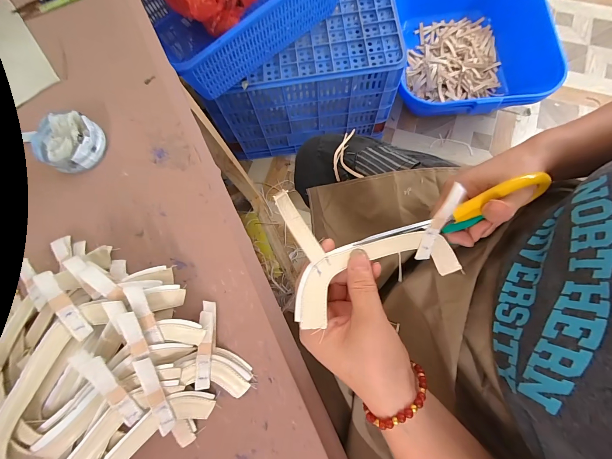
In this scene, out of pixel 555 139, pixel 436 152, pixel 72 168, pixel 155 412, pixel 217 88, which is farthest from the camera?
pixel 436 152

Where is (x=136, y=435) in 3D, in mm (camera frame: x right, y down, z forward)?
(-144, 175, 236)

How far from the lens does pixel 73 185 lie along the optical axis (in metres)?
0.330

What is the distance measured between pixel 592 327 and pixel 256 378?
0.267 m

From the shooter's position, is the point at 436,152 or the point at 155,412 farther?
the point at 436,152

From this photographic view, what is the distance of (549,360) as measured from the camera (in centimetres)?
19.0

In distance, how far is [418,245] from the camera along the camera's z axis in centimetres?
24.3

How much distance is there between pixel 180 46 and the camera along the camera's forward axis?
80.6 cm

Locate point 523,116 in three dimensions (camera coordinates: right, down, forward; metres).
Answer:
(0.833, -0.432, 1.060)

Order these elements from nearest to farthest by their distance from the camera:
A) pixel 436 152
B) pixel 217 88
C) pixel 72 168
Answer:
pixel 72 168 → pixel 217 88 → pixel 436 152

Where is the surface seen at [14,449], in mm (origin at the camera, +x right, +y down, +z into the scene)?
(-226, 171, 215)

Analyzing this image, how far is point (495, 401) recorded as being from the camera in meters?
0.272

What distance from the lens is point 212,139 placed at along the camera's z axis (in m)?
0.580

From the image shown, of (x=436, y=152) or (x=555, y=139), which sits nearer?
(x=555, y=139)

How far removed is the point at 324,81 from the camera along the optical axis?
770mm

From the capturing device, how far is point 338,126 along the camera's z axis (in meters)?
1.003

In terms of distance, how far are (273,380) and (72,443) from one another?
0.164 meters

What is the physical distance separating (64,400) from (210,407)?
0.120m

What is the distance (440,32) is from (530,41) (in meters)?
0.347

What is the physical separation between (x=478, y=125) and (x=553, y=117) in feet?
0.950

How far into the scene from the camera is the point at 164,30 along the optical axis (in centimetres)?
78.7

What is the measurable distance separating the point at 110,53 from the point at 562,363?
0.581 m

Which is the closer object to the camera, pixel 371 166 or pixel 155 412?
pixel 155 412
